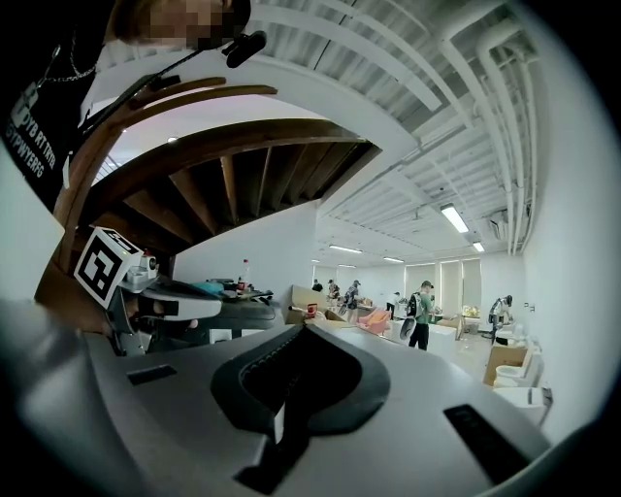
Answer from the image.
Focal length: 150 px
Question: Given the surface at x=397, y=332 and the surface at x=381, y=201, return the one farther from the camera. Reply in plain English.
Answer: That would be the surface at x=397, y=332.

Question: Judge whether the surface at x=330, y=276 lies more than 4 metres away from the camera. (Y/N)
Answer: Y

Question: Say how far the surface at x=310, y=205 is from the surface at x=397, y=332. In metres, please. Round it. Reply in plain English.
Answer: Approximately 3.8 metres.

